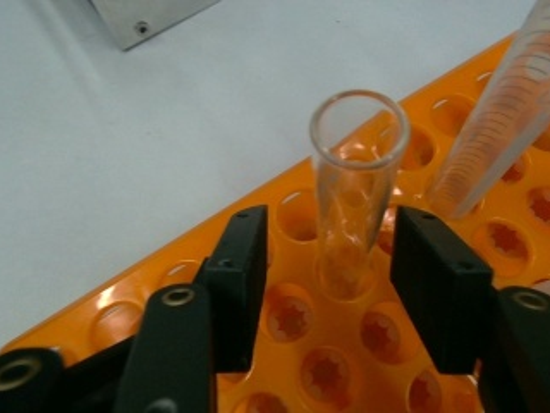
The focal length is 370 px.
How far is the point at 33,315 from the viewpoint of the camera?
0.168 m

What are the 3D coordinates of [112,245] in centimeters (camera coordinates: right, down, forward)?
(-7.5, 1.8, 17.7)

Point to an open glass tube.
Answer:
(354,172)

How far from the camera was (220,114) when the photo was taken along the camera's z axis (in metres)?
0.199

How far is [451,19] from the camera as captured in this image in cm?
21.2

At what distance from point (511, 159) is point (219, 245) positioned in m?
0.076

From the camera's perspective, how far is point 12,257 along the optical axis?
0.587 feet

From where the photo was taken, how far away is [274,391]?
0.105 metres

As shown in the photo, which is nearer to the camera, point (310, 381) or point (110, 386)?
point (110, 386)

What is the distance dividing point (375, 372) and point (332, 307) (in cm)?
2.1

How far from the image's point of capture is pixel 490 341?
0.208 ft

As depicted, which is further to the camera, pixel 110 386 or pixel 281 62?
pixel 281 62

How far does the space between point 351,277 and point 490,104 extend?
0.054 m

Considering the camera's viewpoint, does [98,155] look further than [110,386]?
Yes

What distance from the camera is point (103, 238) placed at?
0.179 metres

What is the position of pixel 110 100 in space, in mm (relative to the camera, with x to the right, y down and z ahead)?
(-89, -58, 208)

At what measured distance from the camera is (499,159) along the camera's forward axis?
9.1 cm

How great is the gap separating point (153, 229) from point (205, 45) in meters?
0.113
